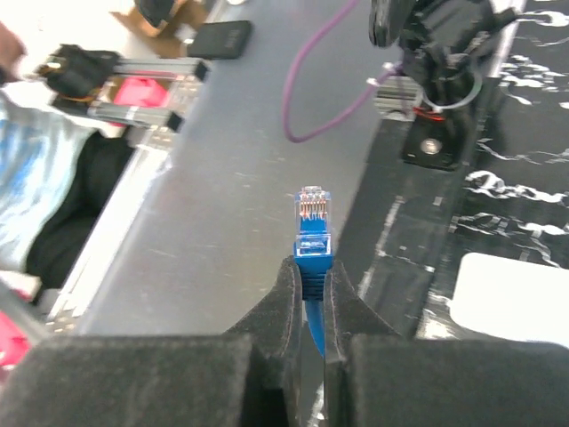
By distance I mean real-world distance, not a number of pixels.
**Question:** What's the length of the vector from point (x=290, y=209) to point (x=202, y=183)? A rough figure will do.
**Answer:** 7 inches

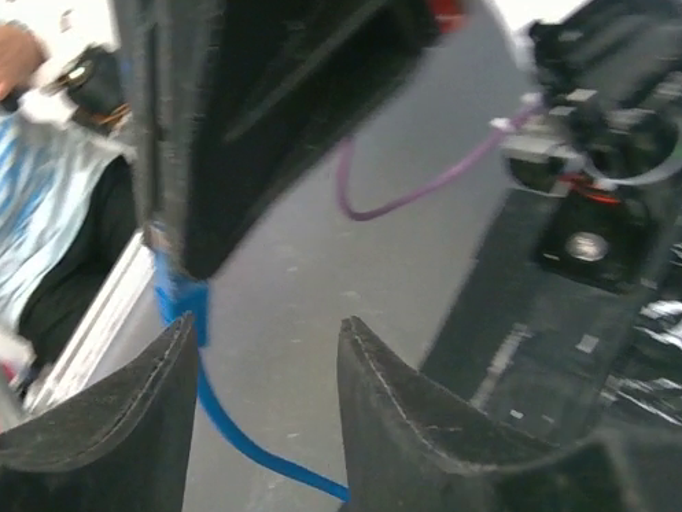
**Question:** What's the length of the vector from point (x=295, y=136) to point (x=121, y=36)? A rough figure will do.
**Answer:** 2 inches

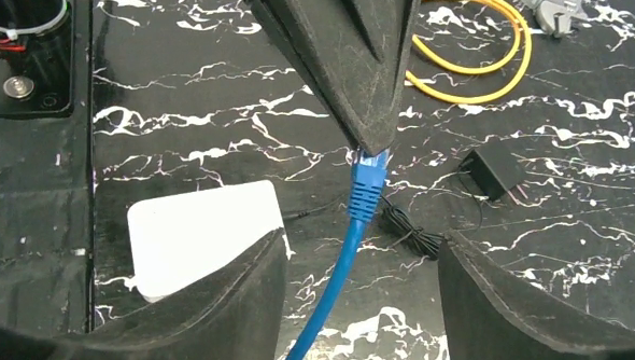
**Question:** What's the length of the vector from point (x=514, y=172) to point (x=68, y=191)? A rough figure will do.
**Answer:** 14 inches

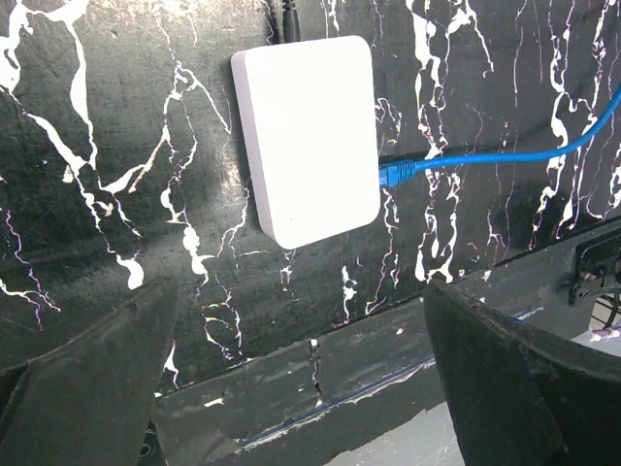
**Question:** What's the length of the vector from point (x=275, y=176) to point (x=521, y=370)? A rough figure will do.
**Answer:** 6 inches

